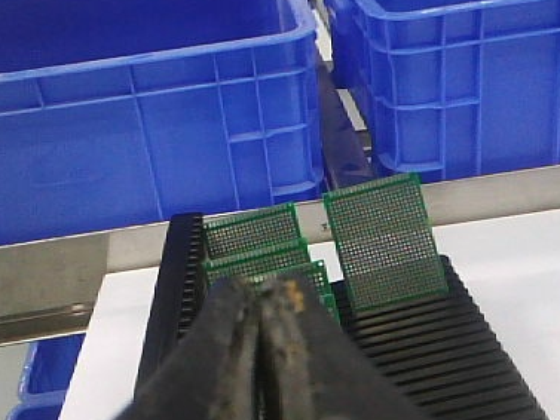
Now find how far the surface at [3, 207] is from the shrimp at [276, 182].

Shrimp not visible

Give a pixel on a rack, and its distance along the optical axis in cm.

[479, 355], 38.9 cm

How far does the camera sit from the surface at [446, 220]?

About 61.3 cm

